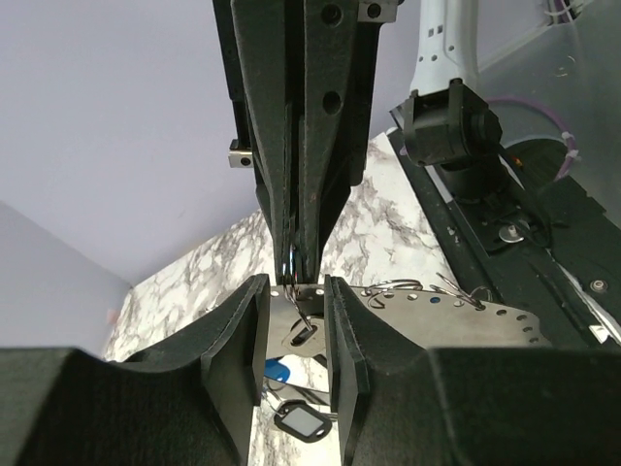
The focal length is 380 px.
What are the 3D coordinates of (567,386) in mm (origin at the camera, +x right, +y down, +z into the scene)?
(21, 12, 31)

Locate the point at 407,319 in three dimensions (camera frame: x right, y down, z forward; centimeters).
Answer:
(4.5, 4.0, 18.5)

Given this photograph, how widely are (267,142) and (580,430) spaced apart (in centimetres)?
14.8

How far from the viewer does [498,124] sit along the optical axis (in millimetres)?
391

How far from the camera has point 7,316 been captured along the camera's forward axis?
68.1 cm

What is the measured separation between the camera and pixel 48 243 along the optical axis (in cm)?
81.5

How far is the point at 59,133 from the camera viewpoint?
0.695m

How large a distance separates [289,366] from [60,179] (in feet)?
2.027

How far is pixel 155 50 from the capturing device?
622mm

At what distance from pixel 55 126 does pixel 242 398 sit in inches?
30.96

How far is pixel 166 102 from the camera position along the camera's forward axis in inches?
26.65

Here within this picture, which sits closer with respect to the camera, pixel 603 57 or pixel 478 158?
pixel 478 158

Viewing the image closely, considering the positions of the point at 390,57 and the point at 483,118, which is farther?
the point at 390,57

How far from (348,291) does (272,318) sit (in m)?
0.057

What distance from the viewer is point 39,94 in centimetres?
64.9

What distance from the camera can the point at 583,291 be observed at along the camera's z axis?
331mm

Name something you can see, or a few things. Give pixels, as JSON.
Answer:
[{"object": "keyring", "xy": [467, 295]}]

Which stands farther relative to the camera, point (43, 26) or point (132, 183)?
point (132, 183)
